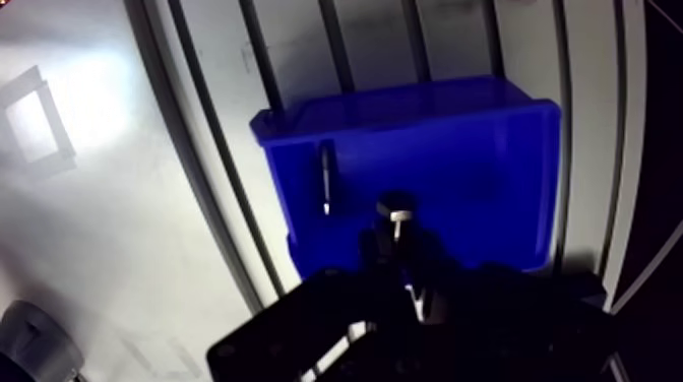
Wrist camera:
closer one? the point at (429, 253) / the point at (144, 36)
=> the point at (429, 253)
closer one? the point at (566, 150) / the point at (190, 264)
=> the point at (566, 150)
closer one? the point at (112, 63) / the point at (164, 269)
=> the point at (112, 63)
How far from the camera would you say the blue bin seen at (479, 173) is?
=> 0.262 meters
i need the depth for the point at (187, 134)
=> 0.277 meters
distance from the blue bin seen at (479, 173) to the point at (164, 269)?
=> 0.281 meters
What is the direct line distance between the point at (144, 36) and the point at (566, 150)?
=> 0.318 meters
